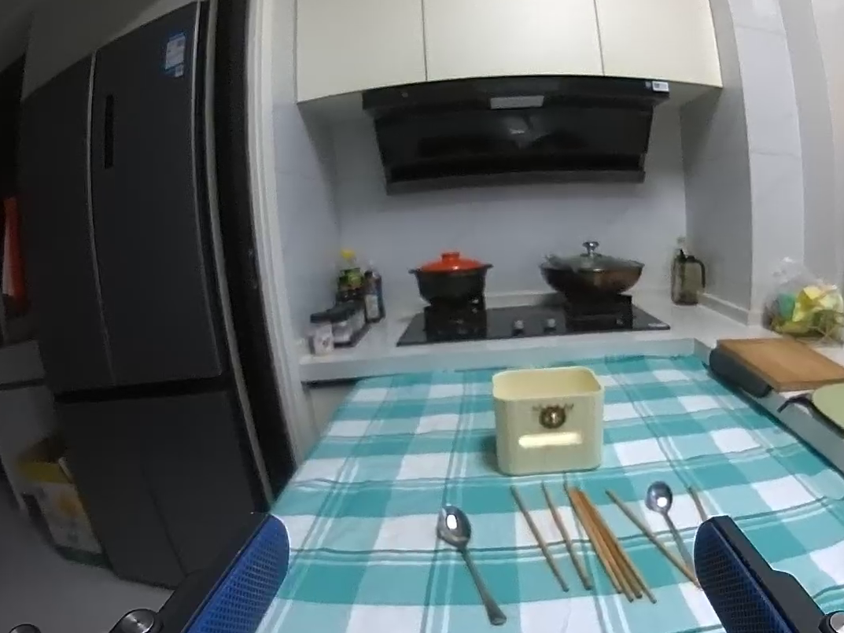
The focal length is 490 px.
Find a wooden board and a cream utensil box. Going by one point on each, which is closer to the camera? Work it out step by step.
Wooden board: at (787, 366), depth ≈ 84.8 cm
Cream utensil box: at (547, 408), depth ≈ 67.8 cm
Comparison: 67.8 < 84.8
Answer: cream utensil box
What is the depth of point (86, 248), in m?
1.010
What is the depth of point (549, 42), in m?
1.106
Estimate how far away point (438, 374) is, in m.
1.174
